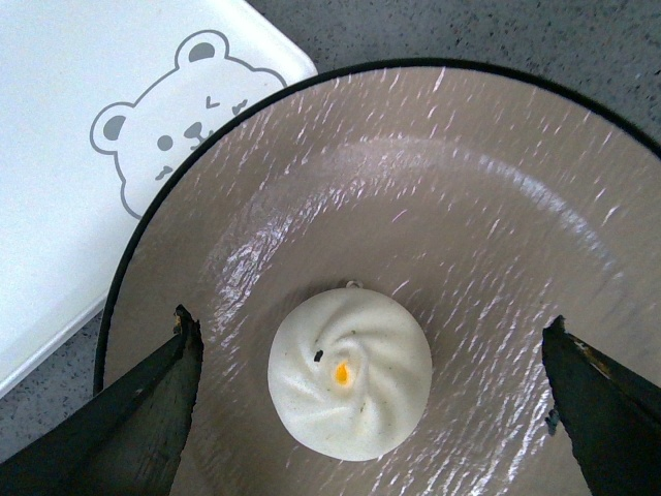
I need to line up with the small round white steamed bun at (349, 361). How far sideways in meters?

Left: 0.003 m.

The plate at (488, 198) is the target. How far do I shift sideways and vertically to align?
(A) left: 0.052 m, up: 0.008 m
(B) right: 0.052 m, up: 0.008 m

(B) right: 0.052 m, up: 0.008 m

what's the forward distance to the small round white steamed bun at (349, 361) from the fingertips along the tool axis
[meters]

0.017 m.

